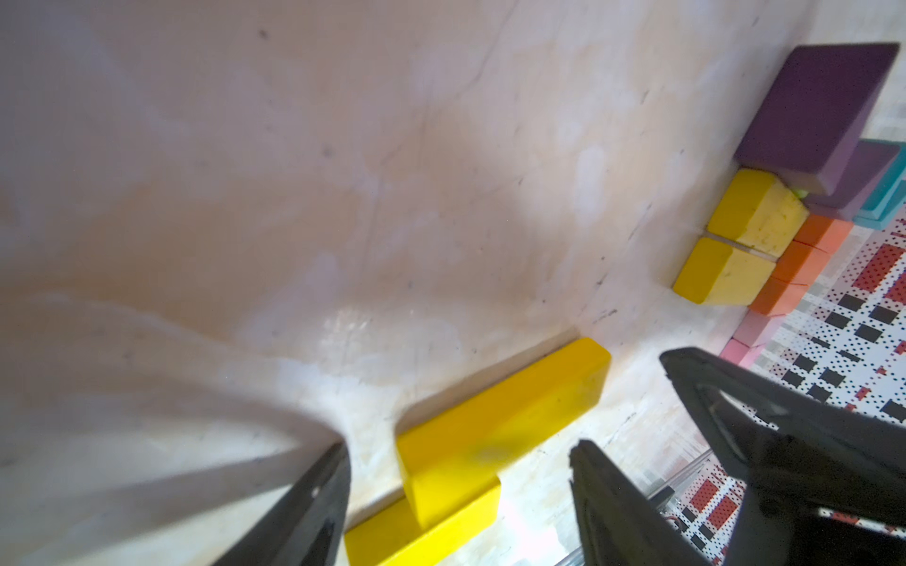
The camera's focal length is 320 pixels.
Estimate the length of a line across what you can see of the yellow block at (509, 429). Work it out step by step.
Real size: about 7.8 cm
Endpoints: (404, 486), (603, 379)
Size in pixels = sqrt((603 - 404)^2 + (486 - 379)^2) = 226 px
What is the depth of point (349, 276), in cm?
6.4
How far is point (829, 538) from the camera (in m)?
0.11
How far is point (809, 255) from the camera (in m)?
0.18
